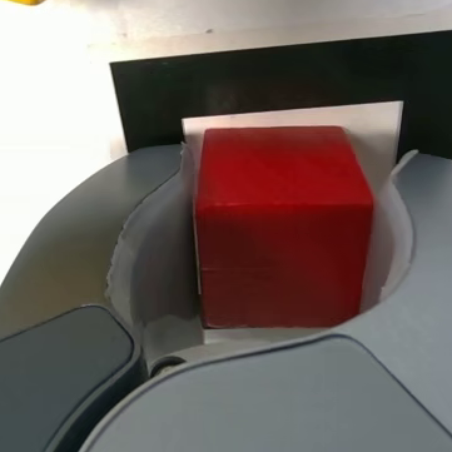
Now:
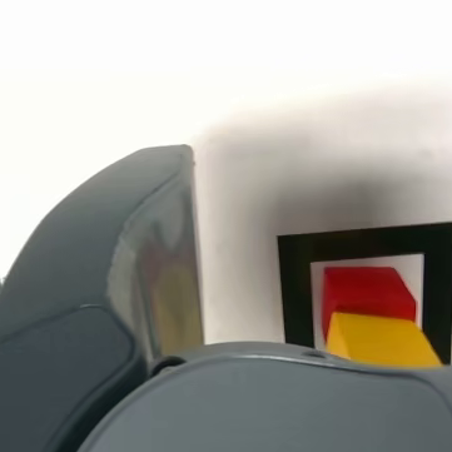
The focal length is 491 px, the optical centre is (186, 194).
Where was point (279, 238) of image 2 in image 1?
[115, 66]
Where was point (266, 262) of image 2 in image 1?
[97, 119]
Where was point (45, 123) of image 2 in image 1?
out of view
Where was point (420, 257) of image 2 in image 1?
[395, 105]
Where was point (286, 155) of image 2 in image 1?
out of view
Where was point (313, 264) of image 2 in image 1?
[188, 122]
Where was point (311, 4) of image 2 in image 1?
out of view
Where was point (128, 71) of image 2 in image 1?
out of view
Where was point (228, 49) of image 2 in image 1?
out of view
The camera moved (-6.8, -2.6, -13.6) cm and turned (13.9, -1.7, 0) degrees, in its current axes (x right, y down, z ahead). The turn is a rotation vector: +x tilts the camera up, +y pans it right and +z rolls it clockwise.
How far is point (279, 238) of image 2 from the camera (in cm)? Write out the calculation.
In image 1: (115, 66)
Lens distortion: small
Corrected for the turn = (115, 66) rotated by (-13.9, 1.7, 0) degrees = (132, 188)
Parallax in x = 132 - 279 = -147 px
Pixels from centre = 132 - 186 = -54 px
Depth = (focal length · move right - pixels from centre · move ahead) / parallax = (491 · (-6.8) - (-54) · (-13.6)) / (-147) = (-3338.8 - 734.4) / (-147) = -4073.2 / (-147) = 27.7 cm
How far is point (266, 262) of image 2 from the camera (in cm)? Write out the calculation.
In image 1: (97, 119)
Lens distortion: small
Corrected for the turn = (97, 119) rotated by (-13.9, 1.7, 0) degrees = (113, 239)
Parallax in x = 113 - 266 = -153 px
Pixels from centre = 113 - 186 = -73 px
Depth = (focal length · move right - pixels from centre · move ahead) / parallax = (491 · (-6.8) - (-73) · (-13.6)) / (-153) = (-3338.8 - 992.8) / (-153) = -4331.6 / (-153) = 28.3 cm
